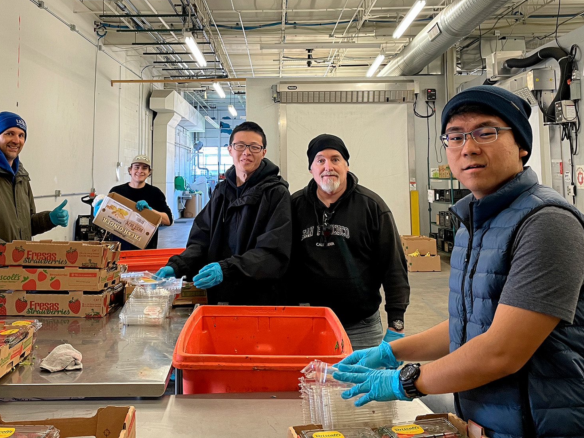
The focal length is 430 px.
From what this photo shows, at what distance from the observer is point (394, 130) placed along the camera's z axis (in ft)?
18.6

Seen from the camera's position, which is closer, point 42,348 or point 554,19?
point 42,348

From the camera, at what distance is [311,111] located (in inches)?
217

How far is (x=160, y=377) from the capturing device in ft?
4.47

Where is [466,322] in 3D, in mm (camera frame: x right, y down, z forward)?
(421, 251, 1078)

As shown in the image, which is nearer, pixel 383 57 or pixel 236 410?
pixel 236 410

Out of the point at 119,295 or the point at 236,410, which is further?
the point at 119,295

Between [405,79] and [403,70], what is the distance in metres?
2.26

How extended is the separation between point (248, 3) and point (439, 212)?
17.1 ft

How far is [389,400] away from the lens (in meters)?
1.03

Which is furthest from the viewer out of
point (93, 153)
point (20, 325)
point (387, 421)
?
point (93, 153)

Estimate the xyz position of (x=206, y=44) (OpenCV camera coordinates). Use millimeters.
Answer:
(-1870, -3799, 9094)

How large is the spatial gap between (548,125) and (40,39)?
6763mm

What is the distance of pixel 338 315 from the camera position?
6.83 ft

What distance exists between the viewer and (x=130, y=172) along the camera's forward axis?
4108mm

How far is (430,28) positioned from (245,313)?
5769 mm

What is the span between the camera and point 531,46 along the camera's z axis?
897 centimetres

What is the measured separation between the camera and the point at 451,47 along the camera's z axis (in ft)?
25.7

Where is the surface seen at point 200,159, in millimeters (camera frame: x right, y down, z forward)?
(-3792, -2467, 17227)

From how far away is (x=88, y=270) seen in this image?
1.94 meters

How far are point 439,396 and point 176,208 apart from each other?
1257 centimetres

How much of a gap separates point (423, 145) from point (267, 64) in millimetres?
5442

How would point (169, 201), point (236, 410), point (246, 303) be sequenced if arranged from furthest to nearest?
point (169, 201) > point (246, 303) > point (236, 410)
